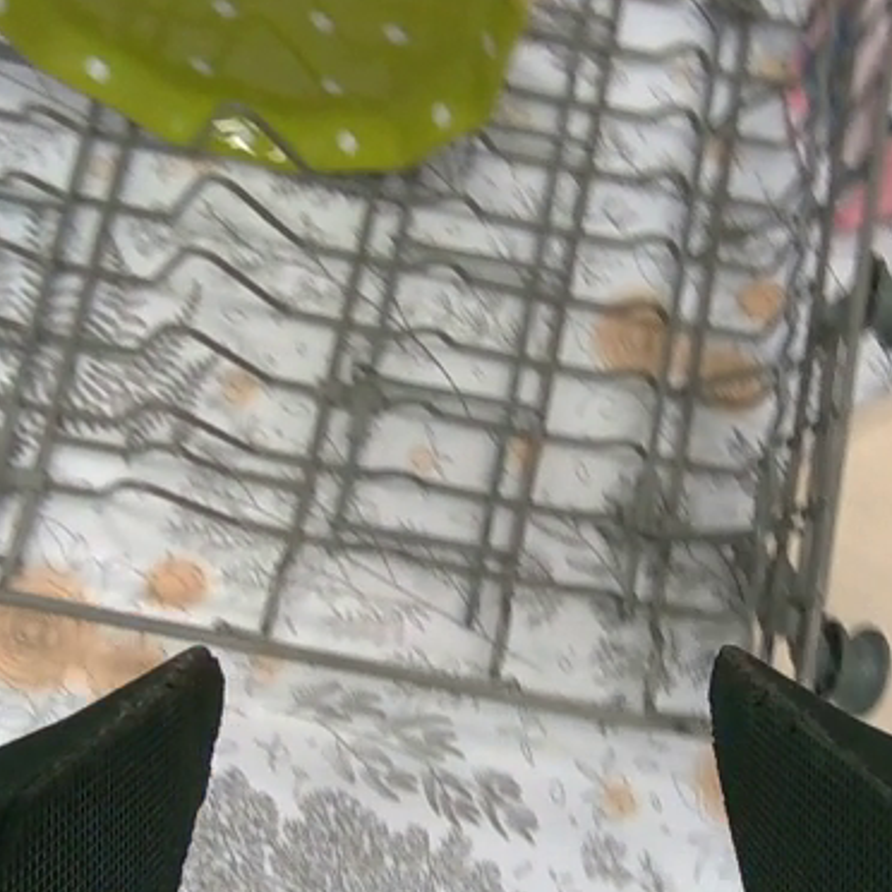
[request] What's the spacing between the jaw tips and the yellow-green dotted plate located at (365, 61) in inches?
[reply] 10.5 in
[request] What's the spacing between the jaw tips and the dish rack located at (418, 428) in inches?
[reply] 9.2 in
